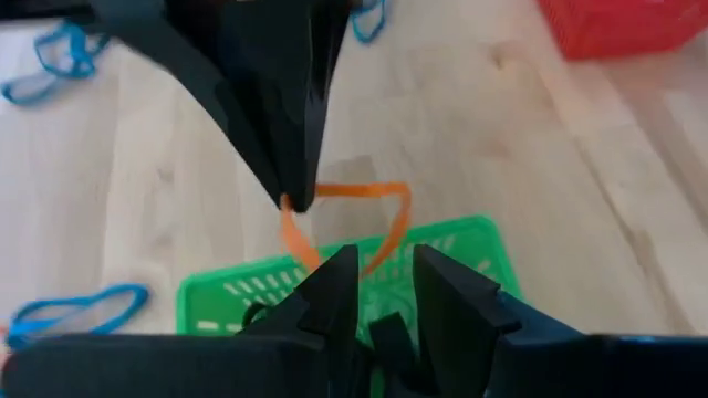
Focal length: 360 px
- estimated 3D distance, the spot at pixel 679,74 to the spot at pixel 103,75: 45cm
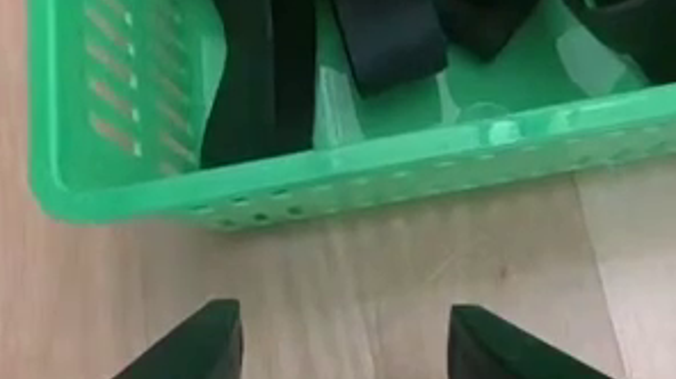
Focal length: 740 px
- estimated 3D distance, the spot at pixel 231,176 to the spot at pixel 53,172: 3cm
